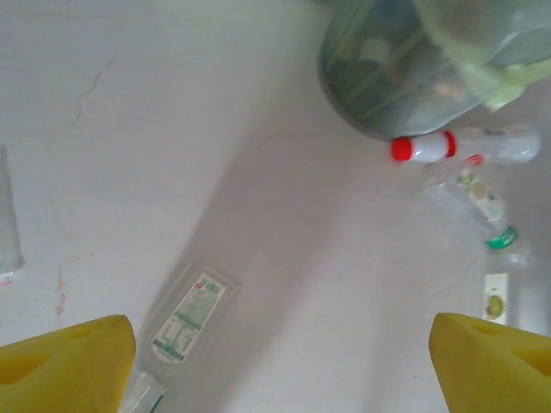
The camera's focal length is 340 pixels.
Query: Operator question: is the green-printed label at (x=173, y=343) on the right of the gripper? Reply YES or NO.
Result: NO
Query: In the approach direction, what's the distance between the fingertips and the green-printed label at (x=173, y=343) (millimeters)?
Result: Estimated 135 millimeters.
